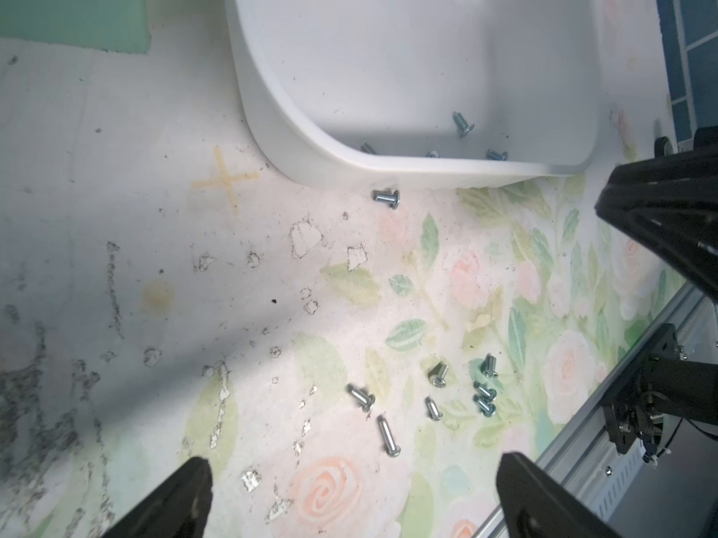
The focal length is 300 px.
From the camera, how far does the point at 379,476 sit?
0.194 metres

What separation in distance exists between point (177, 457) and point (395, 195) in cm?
18.4

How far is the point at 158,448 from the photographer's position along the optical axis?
0.137 m

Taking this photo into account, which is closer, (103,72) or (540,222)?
(103,72)

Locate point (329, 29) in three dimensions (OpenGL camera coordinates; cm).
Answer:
(-1.8, 13.3, -18.8)

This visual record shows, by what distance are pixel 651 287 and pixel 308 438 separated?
502mm

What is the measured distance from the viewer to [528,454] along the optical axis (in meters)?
0.270

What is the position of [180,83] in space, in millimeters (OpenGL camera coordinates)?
(-87, 84, -151)

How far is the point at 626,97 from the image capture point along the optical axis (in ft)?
1.322

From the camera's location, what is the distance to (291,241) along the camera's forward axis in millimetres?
173

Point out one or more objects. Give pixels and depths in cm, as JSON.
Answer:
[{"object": "loose screws", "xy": [435, 409], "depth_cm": 21.3}, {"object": "box", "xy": [289, 135], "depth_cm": 12.0}]

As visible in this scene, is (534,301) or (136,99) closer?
(136,99)

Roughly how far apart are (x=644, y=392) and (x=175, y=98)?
1.707 feet

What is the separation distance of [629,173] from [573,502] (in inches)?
5.80

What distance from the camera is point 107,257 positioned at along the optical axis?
0.133 meters

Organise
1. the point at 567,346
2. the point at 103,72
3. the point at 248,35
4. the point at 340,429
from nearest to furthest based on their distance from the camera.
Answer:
the point at 248,35, the point at 103,72, the point at 340,429, the point at 567,346

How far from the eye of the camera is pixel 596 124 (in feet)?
0.699

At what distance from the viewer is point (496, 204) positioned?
263mm
